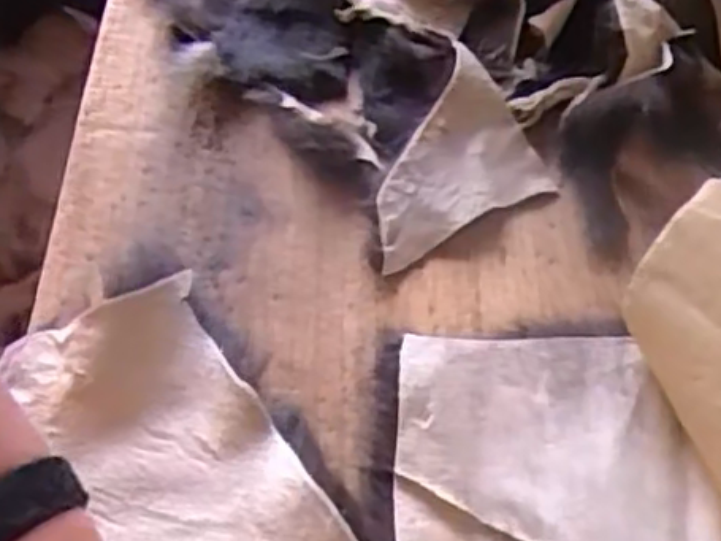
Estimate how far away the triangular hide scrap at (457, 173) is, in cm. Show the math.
Endpoints: (381, 266), (558, 176)
True span: about 10.9 cm
Apparent span = sqrt((558 - 381)^2 + (266 - 176)^2) = 199 px
Focal length: about 970 px
Depth = focal length * true span / apparent span = 970 * 10.9 / 199 = 53.1 cm
